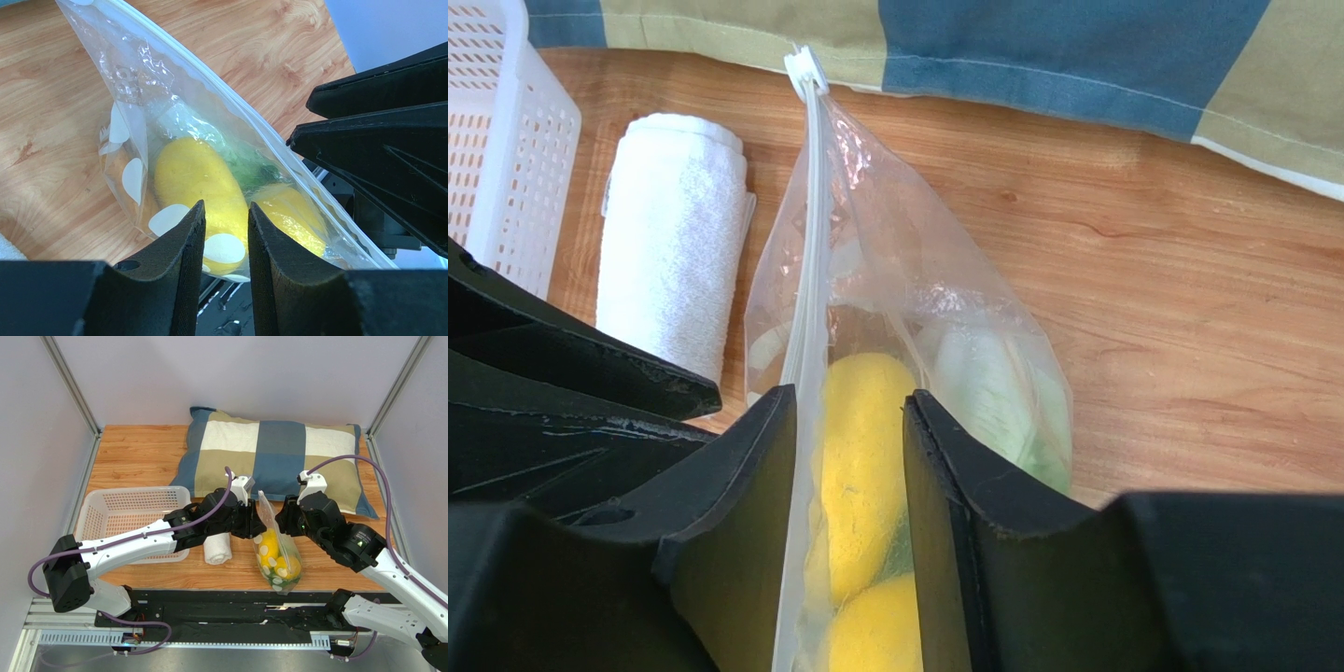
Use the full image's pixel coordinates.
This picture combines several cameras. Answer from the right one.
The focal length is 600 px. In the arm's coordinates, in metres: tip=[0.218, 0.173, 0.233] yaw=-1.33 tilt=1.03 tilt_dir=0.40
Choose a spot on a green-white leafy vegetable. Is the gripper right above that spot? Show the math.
Green-white leafy vegetable: at (987, 385)
Going straight down, the gripper lands at: (946, 406)
Gap right in the image ≈ 0.028 m
Gap up in the image ≈ 0.011 m
Image right, in the arm's axes = (cos(yaw), sin(yaw)) = (cos(-1.33), sin(-1.33)) = (0.238, -0.971)
Image up, in the arm's axes = (-sin(yaw), cos(yaw)) = (0.971, 0.238)
Move = gap right · image right + gap up · image up = 0.028 · (0.238, -0.971) + 0.011 · (0.971, 0.238) = (0.017, -0.025) m
New position = tip + move = (0.218, 0.173) + (0.017, -0.025) = (0.235, 0.148) m
Length of the move = √(0.017² + (-0.025)²) = 0.030 m
Lined up (within 0.02 m)? 0.030 ≥ 0.02, so no
